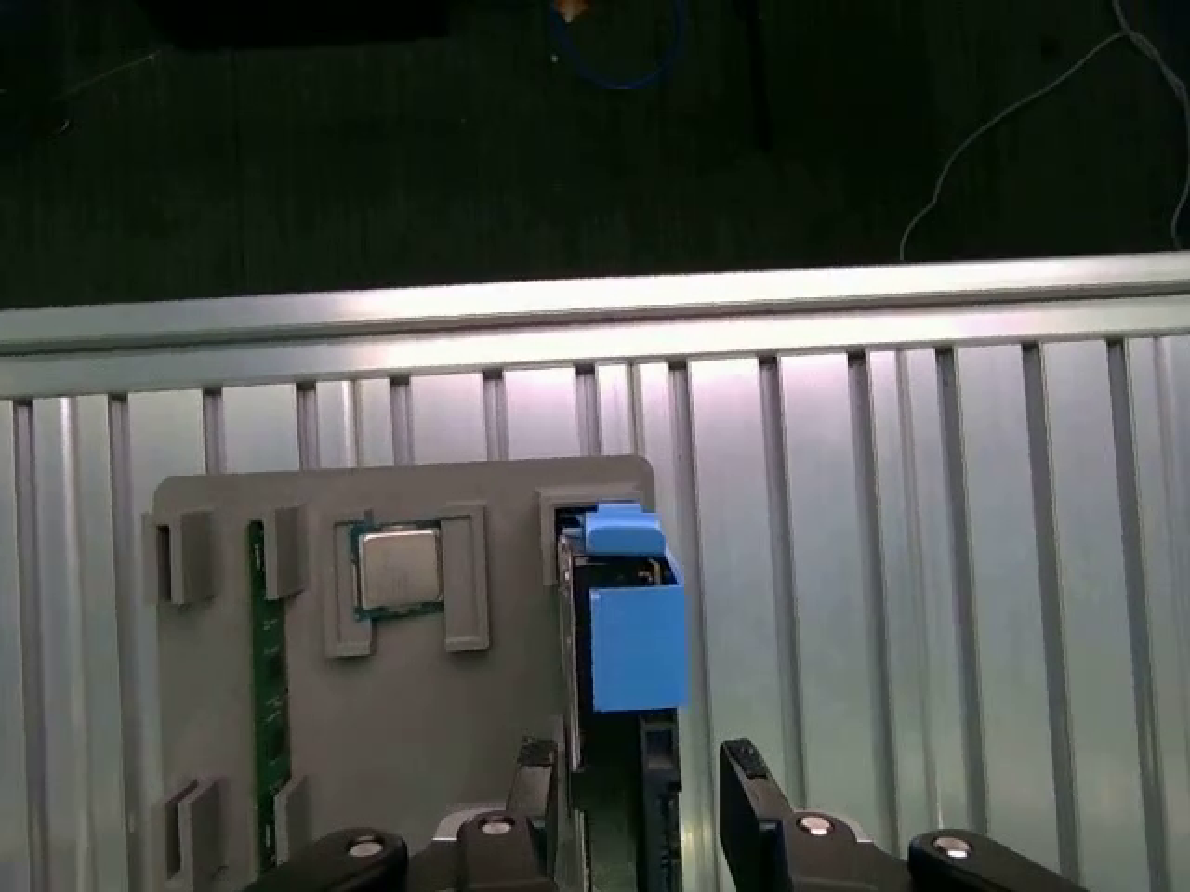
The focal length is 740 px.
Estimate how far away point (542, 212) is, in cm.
111.2
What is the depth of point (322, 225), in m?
1.098
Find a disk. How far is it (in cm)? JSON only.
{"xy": [623, 623], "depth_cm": 15.6}
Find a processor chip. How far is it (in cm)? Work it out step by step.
Position in the image: (395, 569)
Endpoints: (399, 526), (399, 610)
Apparent span = 610 - 526 = 84 px
True span ≈ 3.3 cm
Depth = focal length × true span / apparent span = 740 × 3.3 / 84 = 29.1 cm
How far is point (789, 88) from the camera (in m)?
1.145
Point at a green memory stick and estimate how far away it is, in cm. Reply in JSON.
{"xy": [272, 708], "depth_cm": 28.6}
